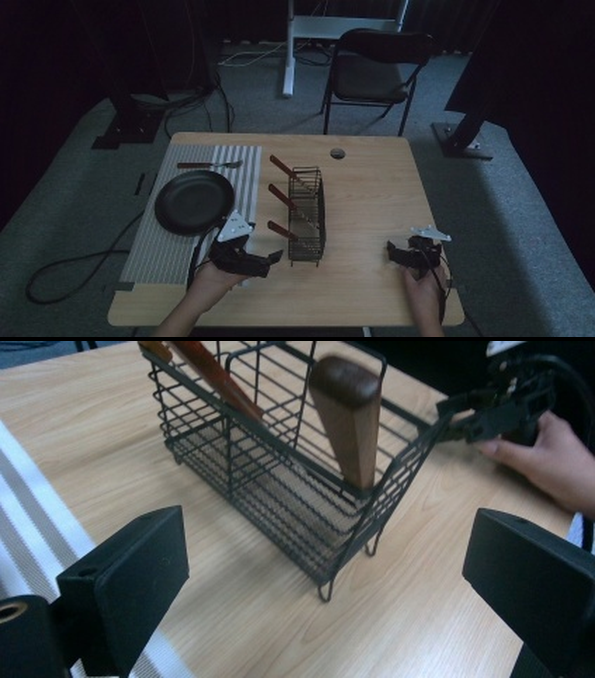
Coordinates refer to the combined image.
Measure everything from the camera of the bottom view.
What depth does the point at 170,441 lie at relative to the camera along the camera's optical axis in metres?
0.29

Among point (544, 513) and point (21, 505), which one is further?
point (544, 513)

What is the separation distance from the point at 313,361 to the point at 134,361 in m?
0.33

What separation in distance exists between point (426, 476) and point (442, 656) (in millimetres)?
197

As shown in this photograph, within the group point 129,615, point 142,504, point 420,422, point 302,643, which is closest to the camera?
point 129,615

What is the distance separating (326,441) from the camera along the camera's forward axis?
364mm

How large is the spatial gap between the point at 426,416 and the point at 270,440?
0.36m

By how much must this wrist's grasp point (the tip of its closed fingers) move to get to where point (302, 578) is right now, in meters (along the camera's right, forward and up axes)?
(-0.006, 0.137, -0.049)

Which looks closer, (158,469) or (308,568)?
(308,568)

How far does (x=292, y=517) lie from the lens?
28.7 cm

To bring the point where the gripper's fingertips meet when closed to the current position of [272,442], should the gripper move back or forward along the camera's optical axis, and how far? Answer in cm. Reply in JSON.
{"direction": "forward", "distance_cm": 4.7}

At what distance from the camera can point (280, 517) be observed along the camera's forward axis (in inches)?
10.79

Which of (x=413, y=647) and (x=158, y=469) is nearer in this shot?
(x=413, y=647)

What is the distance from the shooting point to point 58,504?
0.861 ft

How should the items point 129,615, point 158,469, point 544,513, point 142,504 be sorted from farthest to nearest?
point 544,513 > point 158,469 > point 142,504 > point 129,615

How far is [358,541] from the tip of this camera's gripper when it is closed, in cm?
10.9

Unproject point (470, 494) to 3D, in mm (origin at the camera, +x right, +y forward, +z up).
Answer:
(194, 341, 17)

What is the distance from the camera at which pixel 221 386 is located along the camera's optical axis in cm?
15.3

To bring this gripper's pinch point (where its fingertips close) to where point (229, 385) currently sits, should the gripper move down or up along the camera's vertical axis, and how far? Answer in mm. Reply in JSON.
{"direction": "up", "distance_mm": 71}

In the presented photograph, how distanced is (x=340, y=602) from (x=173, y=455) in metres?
0.21

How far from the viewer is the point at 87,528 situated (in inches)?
9.95

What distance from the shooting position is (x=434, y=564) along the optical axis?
0.28 m

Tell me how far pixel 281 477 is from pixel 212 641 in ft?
0.55

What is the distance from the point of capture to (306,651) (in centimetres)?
21.6

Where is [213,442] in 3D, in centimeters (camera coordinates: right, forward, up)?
(-9.2, 33.3, 7.3)

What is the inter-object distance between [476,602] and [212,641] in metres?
0.22

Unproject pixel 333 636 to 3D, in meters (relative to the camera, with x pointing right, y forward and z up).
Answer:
(0.026, 0.225, -0.094)
